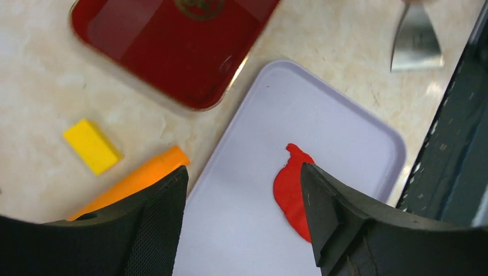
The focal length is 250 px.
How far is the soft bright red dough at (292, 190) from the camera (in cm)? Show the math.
Actual size ≈ 9.5 cm
Endpoints: (291, 225), (295, 145)
Size in pixels = √((295 − 291)² + (225 − 145)²) = 80 px
Depth = focal length × actual size / size in pixels = 250 × 9.5 / 80 = 29.7 cm
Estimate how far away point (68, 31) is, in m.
0.26
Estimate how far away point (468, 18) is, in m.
0.36
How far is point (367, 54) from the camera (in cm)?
32.7
